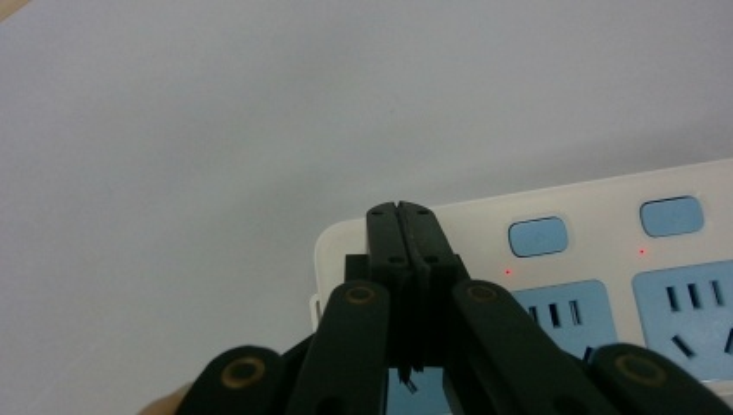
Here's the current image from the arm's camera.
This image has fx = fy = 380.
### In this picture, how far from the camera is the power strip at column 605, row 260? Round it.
around 12 centimetres

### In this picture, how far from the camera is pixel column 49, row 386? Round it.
around 16 centimetres

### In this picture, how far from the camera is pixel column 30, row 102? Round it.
around 18 centimetres

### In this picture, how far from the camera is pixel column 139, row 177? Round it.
around 17 centimetres

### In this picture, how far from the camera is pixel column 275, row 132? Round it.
around 17 centimetres

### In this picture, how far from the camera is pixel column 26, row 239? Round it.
around 17 centimetres

